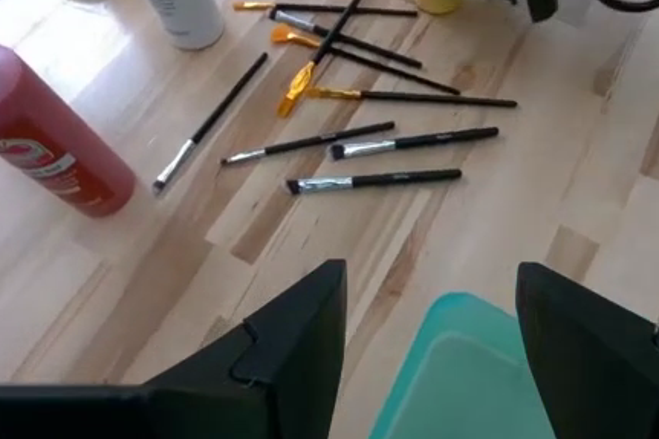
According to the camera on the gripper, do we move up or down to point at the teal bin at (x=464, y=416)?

Down

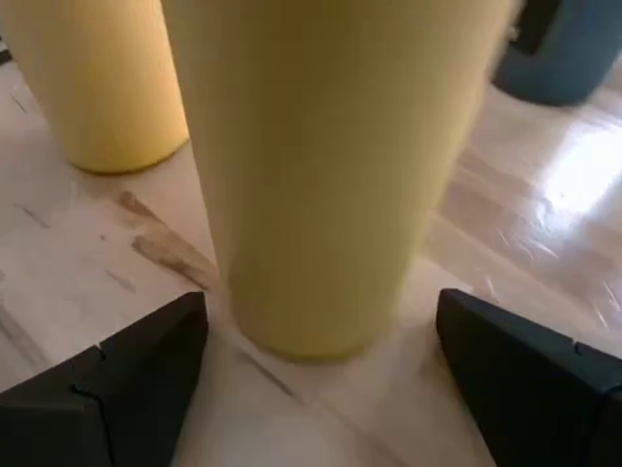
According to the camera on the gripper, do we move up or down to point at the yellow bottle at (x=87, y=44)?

Up

